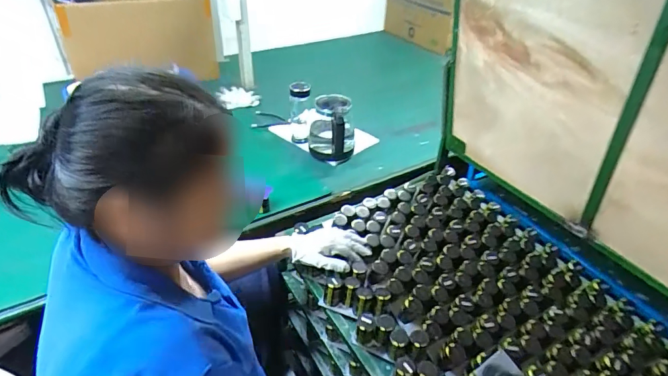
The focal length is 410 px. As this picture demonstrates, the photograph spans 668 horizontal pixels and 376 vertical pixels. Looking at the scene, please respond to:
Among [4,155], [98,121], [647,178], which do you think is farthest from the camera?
[4,155]

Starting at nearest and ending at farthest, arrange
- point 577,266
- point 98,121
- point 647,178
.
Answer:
point 98,121, point 647,178, point 577,266

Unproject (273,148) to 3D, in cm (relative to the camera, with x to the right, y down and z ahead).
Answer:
(-20.1, -13.1, 137.4)

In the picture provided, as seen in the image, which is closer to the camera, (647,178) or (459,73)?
(647,178)

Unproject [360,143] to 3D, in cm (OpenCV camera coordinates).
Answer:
(9.1, -15.2, 140.8)

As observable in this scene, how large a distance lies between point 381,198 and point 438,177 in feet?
0.71

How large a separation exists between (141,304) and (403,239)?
62.9cm

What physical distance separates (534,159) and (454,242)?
270 mm

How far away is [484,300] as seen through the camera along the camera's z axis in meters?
0.83

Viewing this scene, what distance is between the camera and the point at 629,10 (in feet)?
2.10

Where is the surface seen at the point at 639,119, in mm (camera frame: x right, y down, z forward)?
(505, -113, 683)

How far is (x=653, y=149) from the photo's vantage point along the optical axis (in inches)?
27.02

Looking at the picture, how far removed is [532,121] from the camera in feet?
2.99

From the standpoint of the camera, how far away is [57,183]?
44.3 cm

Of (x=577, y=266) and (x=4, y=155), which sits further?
(x=4, y=155)

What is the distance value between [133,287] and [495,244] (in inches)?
30.53

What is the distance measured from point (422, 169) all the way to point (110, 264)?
99.8 cm

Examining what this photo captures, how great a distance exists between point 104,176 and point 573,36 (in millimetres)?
779

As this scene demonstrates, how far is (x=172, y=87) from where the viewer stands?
44.5cm

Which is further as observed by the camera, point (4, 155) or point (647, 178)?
point (4, 155)

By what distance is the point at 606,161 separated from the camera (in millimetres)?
782

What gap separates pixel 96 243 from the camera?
474 mm

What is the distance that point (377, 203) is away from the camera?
1.07m
